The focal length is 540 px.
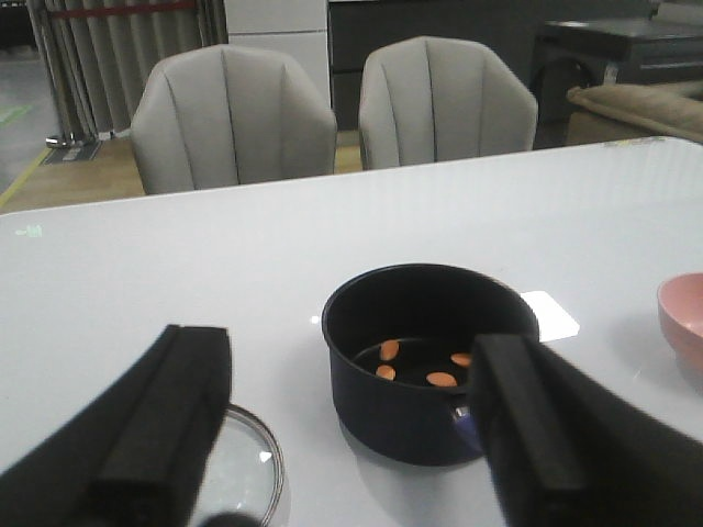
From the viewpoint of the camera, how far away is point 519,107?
135.9cm

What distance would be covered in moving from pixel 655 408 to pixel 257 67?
115.0cm

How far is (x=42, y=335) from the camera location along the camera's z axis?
22.35 inches

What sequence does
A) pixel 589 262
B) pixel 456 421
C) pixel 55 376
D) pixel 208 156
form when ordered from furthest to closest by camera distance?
pixel 208 156, pixel 589 262, pixel 55 376, pixel 456 421

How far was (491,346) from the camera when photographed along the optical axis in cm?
10.5

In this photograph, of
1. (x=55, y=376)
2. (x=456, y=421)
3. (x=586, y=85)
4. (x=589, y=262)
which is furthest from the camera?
(x=586, y=85)

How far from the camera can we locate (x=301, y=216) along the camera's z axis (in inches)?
31.76

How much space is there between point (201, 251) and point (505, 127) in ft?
3.098

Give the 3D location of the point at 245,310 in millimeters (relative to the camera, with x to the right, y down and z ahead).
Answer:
(-118, 79, 596)

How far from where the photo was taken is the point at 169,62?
4.233 ft

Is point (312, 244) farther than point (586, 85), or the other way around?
point (586, 85)

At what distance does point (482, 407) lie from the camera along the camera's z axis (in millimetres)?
102

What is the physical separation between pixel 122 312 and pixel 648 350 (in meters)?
0.540

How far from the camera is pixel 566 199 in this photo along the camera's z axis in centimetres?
83.6

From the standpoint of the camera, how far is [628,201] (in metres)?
0.826

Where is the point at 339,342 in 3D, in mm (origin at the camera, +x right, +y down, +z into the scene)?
(-11, 91, 474)

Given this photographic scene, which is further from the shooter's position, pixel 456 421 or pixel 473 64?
pixel 473 64

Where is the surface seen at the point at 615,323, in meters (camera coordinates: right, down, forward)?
(0.265, 0.085, 0.546)

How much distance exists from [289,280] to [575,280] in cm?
33.4

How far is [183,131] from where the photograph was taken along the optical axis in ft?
4.227

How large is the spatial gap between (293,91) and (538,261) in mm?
837

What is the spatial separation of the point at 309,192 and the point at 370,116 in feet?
1.554

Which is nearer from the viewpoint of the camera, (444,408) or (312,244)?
(444,408)
